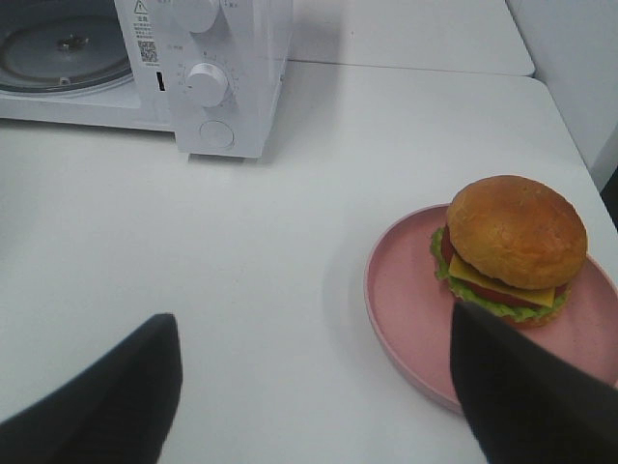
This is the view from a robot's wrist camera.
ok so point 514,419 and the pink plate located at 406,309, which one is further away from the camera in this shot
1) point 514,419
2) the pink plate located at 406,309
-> 2) the pink plate located at 406,309
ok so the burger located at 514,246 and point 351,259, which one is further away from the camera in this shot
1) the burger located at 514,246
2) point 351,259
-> 2) point 351,259
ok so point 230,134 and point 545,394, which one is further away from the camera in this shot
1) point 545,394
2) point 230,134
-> 2) point 230,134
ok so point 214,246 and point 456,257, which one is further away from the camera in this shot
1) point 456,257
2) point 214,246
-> 2) point 214,246
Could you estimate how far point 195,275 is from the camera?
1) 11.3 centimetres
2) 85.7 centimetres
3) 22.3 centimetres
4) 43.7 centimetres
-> 4) 43.7 centimetres
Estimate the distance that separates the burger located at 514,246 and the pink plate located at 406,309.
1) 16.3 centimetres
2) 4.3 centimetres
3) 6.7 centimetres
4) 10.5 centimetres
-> 4) 10.5 centimetres
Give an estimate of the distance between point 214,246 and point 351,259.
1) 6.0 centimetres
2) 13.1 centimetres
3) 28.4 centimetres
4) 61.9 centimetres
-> 2) 13.1 centimetres
